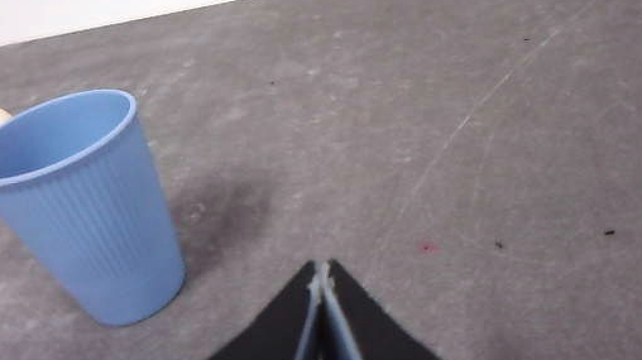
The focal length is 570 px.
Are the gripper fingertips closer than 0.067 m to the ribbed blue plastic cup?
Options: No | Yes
No

